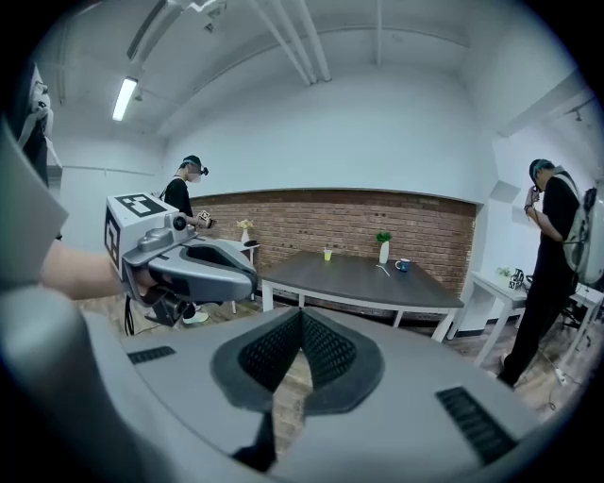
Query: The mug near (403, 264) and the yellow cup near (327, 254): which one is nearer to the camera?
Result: the mug
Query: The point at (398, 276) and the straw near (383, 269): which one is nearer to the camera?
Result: the point at (398, 276)
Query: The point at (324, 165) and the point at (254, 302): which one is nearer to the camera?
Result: the point at (324, 165)
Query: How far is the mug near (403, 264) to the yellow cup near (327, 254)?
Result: 25.2 in
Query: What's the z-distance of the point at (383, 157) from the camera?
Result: 43.3 in
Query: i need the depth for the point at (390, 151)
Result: 42.2 in
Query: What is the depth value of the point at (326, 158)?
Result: 50.6 in
